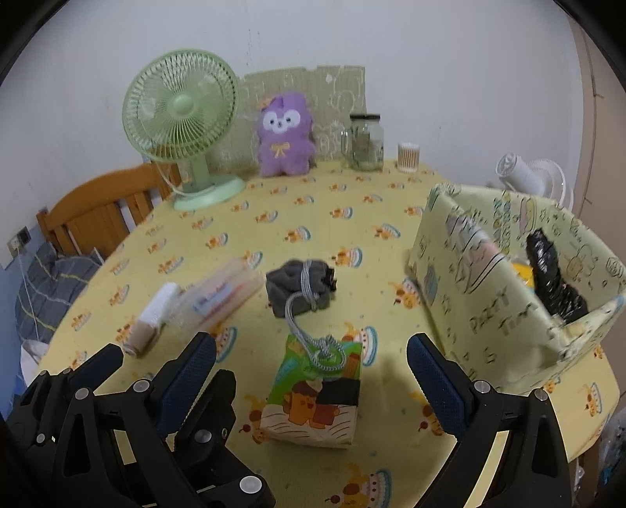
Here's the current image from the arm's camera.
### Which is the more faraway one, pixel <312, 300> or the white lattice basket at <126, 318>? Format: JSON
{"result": null}

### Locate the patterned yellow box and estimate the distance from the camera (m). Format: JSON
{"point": [509, 289], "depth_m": 0.08}

